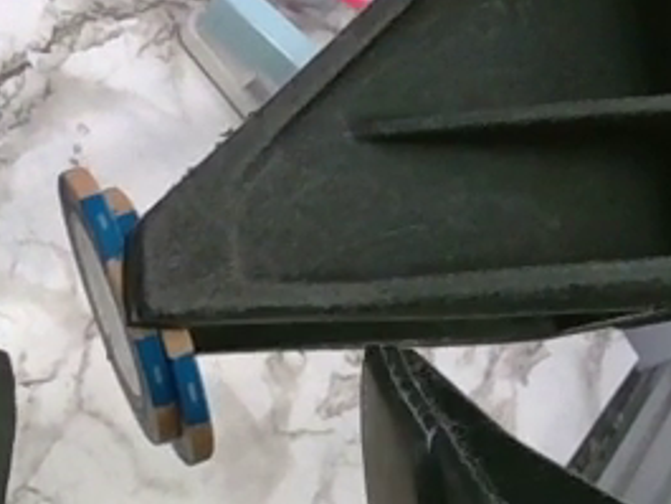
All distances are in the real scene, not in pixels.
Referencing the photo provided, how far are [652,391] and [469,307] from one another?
646 mm

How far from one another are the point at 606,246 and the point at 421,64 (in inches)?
1.39

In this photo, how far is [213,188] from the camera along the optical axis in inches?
5.61

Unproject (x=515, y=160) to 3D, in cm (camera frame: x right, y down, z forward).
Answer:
(2.4, -1.3, 15.3)

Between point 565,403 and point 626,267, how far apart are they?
53.9 cm

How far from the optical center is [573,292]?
0.475 ft

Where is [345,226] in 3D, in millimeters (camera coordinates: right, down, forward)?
(1, -3, 146)

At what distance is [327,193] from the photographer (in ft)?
0.480

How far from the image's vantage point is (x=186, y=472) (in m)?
0.420

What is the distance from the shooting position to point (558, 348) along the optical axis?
0.691 metres

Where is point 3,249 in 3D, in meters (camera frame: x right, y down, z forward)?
(-0.124, -0.001, 0.400)

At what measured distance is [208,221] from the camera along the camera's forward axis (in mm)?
141

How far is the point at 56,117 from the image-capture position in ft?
1.481

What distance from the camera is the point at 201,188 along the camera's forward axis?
14.2 cm

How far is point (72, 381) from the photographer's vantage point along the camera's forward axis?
0.397 m
